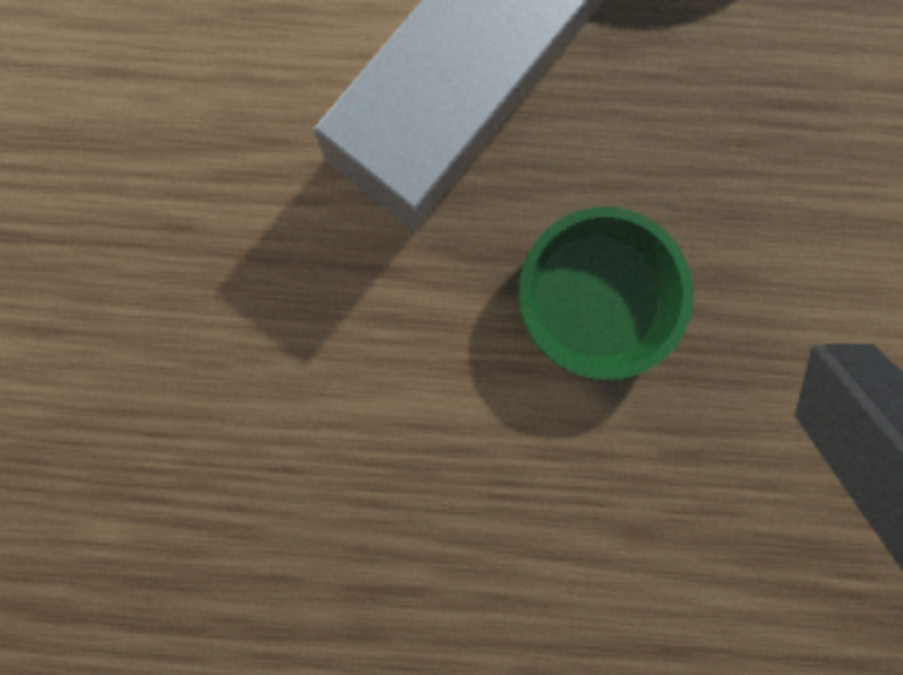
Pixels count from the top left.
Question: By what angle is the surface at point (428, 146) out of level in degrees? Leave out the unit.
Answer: 0

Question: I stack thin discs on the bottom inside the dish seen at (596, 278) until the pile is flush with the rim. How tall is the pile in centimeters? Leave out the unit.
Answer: 1.4

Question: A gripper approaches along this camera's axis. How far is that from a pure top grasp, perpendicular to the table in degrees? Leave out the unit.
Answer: 4

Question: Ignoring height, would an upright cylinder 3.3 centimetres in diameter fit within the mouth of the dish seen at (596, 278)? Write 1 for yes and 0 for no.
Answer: 1

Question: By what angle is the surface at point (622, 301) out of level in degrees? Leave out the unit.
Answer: 0

